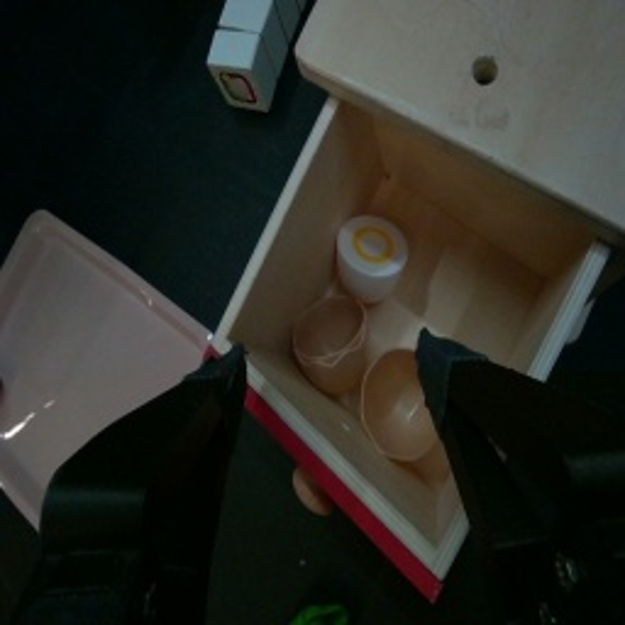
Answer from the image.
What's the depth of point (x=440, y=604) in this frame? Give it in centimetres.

18.9

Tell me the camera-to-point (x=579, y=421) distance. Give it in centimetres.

8.1

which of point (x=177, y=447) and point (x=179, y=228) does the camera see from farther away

point (x=179, y=228)

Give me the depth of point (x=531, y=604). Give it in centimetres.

8.7

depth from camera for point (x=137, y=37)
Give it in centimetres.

34.8

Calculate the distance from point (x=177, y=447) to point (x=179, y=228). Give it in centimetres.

22.6

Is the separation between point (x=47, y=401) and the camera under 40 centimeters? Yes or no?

yes

